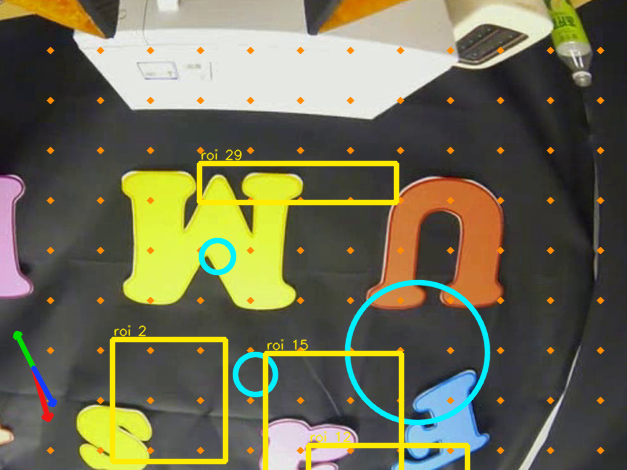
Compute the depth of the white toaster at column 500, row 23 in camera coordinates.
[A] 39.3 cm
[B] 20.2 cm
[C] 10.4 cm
A

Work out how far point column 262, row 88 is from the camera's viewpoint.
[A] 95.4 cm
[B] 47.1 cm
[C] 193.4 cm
B

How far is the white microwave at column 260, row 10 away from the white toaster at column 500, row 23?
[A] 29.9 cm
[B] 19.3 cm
A

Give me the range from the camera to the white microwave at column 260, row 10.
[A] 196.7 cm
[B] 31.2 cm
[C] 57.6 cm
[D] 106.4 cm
B

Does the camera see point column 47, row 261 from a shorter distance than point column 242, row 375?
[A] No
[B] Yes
B

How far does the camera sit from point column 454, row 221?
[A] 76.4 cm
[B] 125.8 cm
A

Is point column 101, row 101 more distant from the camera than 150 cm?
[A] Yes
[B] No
B

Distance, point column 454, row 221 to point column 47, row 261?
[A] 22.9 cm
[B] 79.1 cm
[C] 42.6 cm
B

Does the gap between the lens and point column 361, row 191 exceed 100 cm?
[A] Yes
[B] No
B

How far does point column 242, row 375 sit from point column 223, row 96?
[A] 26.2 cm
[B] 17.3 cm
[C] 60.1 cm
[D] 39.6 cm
C

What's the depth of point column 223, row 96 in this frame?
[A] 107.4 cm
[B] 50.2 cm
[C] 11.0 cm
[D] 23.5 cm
B

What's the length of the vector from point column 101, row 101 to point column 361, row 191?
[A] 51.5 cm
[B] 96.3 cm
A

